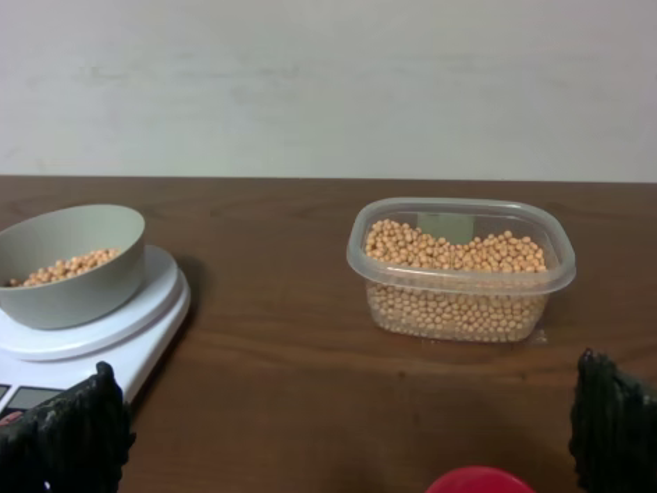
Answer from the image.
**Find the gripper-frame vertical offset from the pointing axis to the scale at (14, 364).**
Down 13.4 cm.

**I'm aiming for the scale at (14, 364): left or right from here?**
Left.

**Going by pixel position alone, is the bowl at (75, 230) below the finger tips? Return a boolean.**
False.

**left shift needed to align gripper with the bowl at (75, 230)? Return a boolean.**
True

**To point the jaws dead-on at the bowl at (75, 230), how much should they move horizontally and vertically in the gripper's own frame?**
Left 22.4 cm / down 7.2 cm.

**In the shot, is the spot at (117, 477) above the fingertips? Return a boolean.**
False.

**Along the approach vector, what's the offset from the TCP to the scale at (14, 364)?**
17.9 cm.

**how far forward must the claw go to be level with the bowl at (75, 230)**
27.6 cm.

